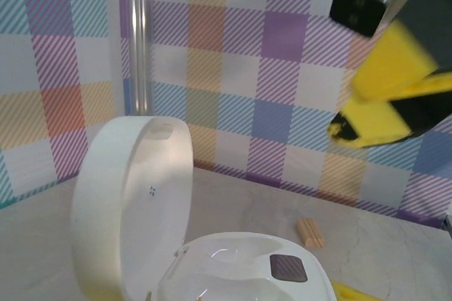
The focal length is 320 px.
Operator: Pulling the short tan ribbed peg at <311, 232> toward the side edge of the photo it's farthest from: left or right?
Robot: left
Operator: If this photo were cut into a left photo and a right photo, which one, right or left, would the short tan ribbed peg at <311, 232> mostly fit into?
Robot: right
